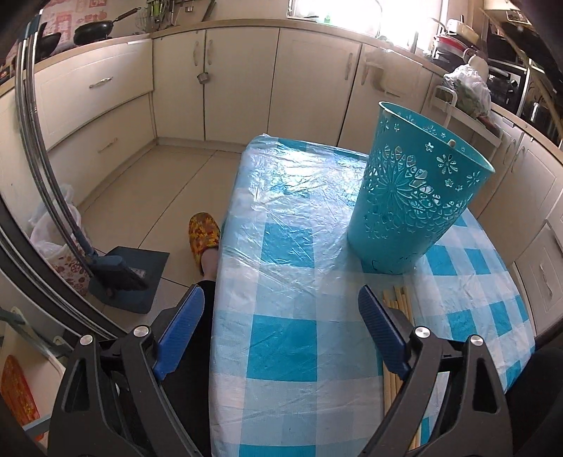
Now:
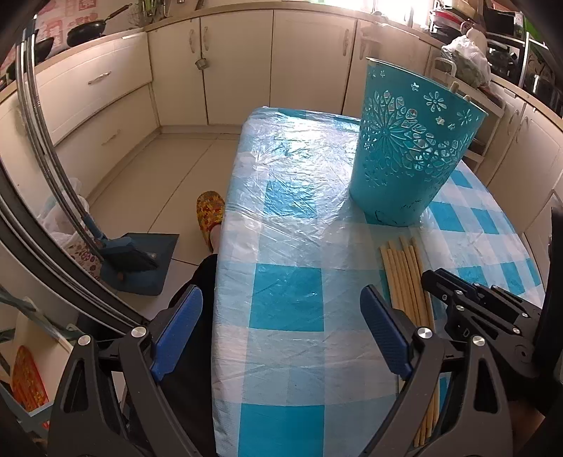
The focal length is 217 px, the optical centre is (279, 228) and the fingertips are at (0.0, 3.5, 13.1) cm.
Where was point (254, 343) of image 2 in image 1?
[251, 391]
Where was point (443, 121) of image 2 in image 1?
[452, 183]
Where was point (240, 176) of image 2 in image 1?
[237, 216]
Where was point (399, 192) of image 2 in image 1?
[398, 245]
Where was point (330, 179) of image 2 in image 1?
[328, 223]
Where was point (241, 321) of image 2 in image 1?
[239, 371]
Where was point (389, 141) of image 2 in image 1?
[394, 198]
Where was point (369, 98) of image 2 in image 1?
[379, 151]
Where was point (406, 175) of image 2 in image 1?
[407, 231]
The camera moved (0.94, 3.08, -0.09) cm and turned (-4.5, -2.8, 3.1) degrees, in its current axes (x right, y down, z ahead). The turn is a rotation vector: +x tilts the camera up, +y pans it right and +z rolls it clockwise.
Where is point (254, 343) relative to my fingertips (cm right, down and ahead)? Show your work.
In image 1: (251, 391)
Lens distortion: too large to triangulate
Depth: about 13.6 cm
Right of the camera: about -1.8 cm
Down from the camera: about 8.0 cm
Offset = (right, down, depth) - fingertips = (-1.8, 8.0, 13.6) - (0.0, 3.5, 13.1) = (-1.8, 4.5, 0.5) cm
Is that point where the fingertips would close? no
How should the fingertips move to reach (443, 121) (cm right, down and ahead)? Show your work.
In image 1: (452, 183)
Lens distortion: too large to triangulate
Depth: about 11.3 cm
Right of the camera: about 12.4 cm
Down from the camera: about -8.1 cm
Offset = (right, down, depth) - fingertips = (12.4, -8.1, 11.3) - (0.0, 3.5, 13.1) = (12.4, -11.6, -1.8) cm
Is that point where the fingertips would close? no
